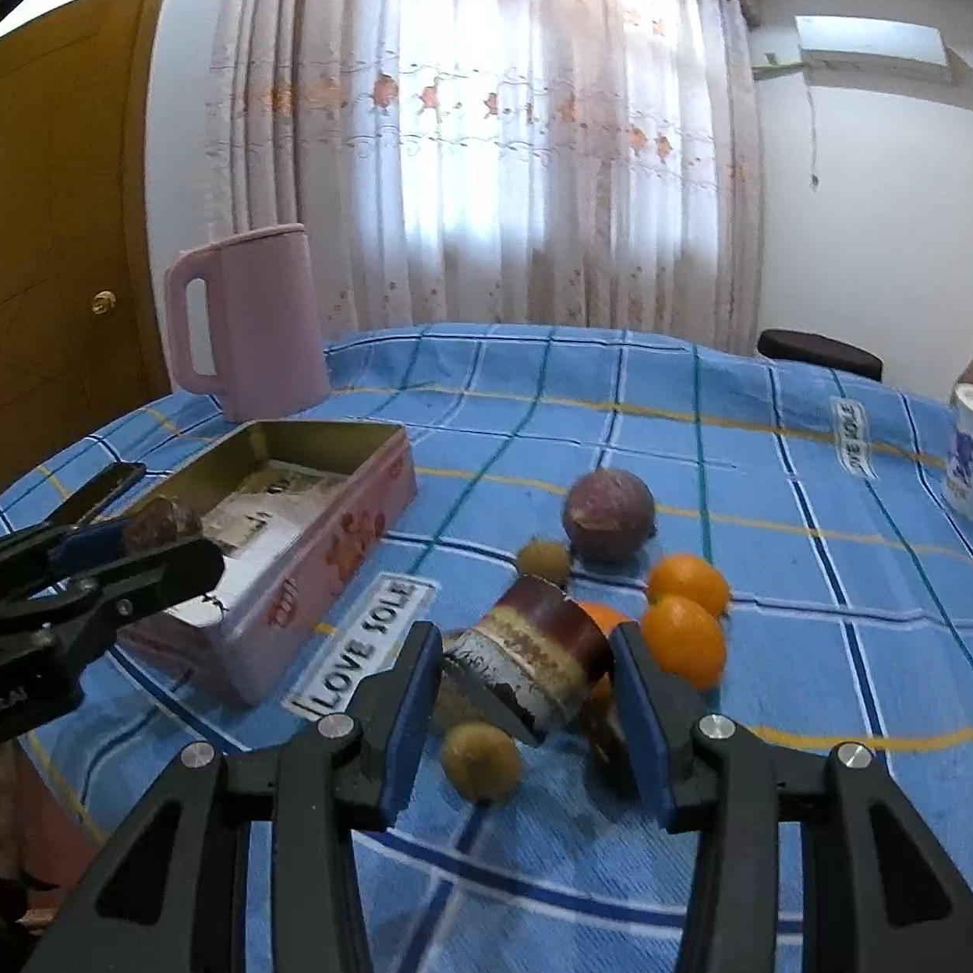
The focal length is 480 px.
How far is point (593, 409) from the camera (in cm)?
44.1
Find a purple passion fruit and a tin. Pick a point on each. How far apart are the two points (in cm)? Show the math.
Purple passion fruit: at (609, 511), depth ~ 23.3 cm
Tin: at (330, 536), depth ~ 22.5 cm
Difference in the image plane ~ 13.9 cm
Depth difference = 23.3 - 22.5 = 0.8 cm
Distance = sqrt(difference in the image plane**2 + depth difference**2) = sqrt(13.9**2 + 0.8**2) = 13.9 cm
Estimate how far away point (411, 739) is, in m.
0.083
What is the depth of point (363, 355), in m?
0.557
